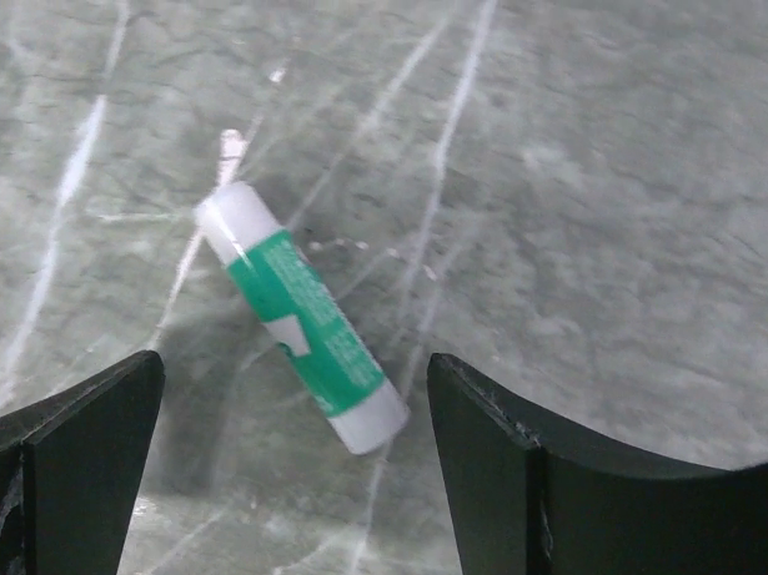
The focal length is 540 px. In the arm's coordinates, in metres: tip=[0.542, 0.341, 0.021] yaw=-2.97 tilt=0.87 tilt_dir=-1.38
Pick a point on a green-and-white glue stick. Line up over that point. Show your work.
Green-and-white glue stick: pixel (301, 318)
Going straight down, the gripper lands at: (294, 364)
Offset right in the picture ≈ 0.002 m
Offset up in the picture ≈ 0.014 m
Picture right, in the arm's axes = (cos(yaw), sin(yaw)) = (cos(-2.97), sin(-2.97)) = (-0.985, -0.171)
Picture up, in the arm's axes = (-sin(yaw), cos(yaw)) = (0.171, -0.985)
Move = offset right * picture right + offset up * picture up = 0.002 * (-0.985, -0.171) + 0.014 * (0.171, -0.985) = (0.000, -0.014) m
New position = tip + move = (0.542, 0.341) + (0.000, -0.014) = (0.542, 0.327) m
Distance to move = sqrt(0.000^2 + (-0.014)^2) = 0.014 m
Lined up to begin with (within 0.02 m)? 0.014 < 0.02, so yes
